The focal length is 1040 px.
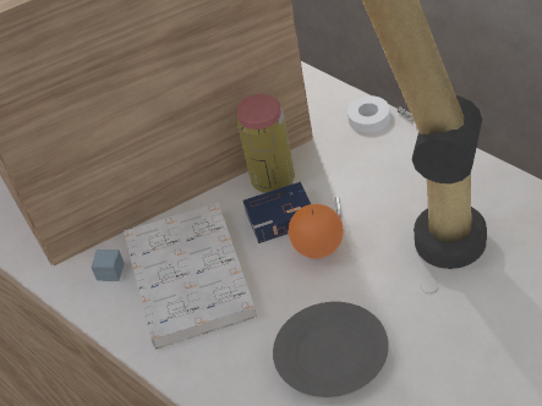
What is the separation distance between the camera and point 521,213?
4.791ft

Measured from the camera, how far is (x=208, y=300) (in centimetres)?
140.7

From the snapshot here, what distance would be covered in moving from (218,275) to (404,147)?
36.7cm

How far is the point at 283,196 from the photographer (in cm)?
151.5

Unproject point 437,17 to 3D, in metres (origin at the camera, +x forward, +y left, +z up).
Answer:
(1.777, -0.286, 0.319)

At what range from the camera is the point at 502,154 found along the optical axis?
1.88 meters

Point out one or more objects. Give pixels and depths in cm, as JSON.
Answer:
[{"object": "book", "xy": [189, 275], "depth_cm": 144.2}, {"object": "jar", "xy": [264, 142], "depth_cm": 148.0}, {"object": "box", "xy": [274, 210], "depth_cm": 149.7}]

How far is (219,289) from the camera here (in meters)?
1.42

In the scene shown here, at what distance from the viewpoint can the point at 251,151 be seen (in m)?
1.50

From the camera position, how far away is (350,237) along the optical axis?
4.845 ft

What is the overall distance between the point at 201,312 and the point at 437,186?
357 mm

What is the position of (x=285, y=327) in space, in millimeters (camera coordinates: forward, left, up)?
(1367, -19, -164)

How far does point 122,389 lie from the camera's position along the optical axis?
8.165 feet

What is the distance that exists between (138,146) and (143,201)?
10.2cm

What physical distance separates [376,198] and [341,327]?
0.786 ft
